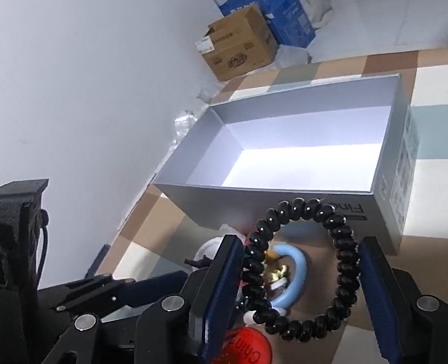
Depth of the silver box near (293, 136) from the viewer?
The depth is 26.5 cm.
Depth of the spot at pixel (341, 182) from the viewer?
The depth is 21.7 cm.
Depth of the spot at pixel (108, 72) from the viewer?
The depth is 102.4 cm.
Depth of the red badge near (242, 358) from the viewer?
The depth is 16.9 cm.
